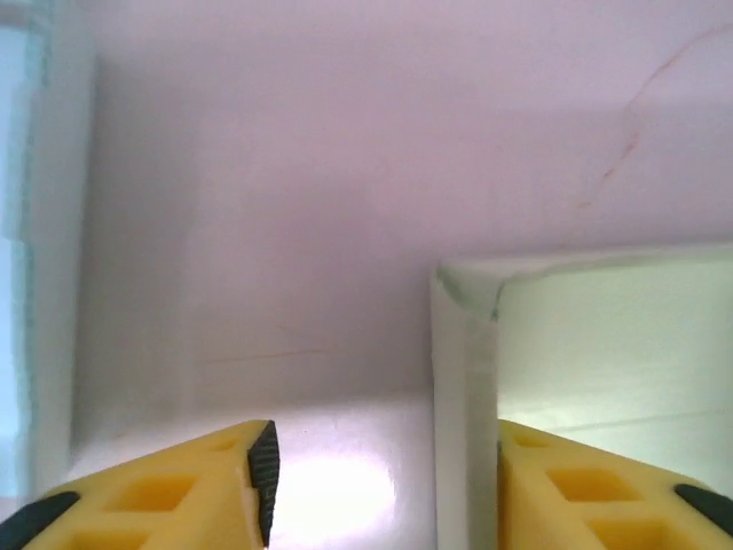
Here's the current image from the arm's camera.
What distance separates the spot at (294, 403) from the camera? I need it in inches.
4.3
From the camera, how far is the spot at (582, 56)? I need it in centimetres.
10.8
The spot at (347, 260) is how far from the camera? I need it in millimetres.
106
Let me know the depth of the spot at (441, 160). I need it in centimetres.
10.6
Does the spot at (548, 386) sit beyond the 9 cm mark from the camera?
yes
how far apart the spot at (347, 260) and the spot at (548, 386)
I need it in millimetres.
59
